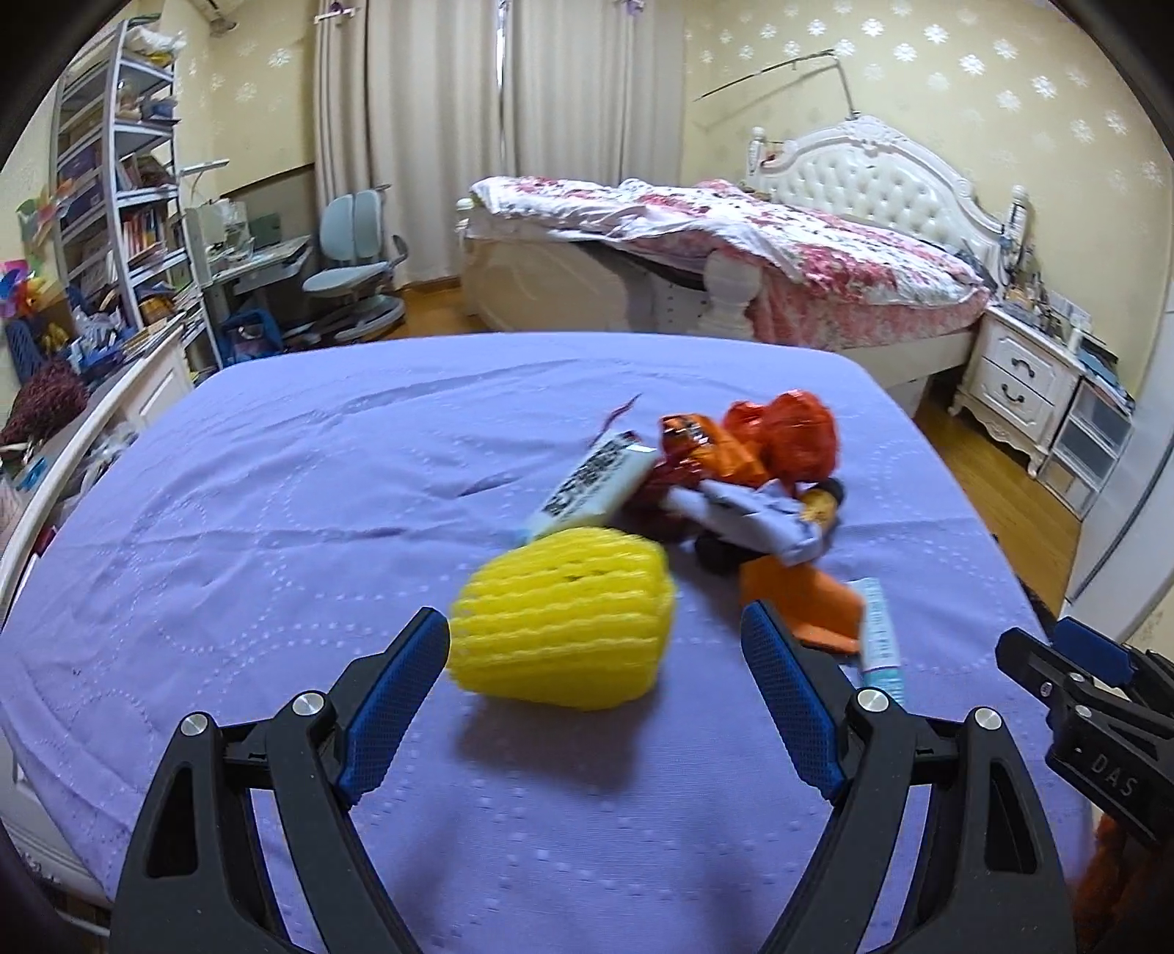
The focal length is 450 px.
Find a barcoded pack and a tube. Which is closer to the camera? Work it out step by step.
Barcoded pack: at (595, 481), depth ≈ 20.1 cm
Tube: at (881, 632), depth ≈ 15.7 cm
Depths: 15.7 < 20.1
Answer: tube
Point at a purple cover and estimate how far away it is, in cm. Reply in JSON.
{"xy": [294, 514], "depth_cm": 22.6}
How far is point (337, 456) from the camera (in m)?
0.269
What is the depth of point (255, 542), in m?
0.207
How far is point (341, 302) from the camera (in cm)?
217.2
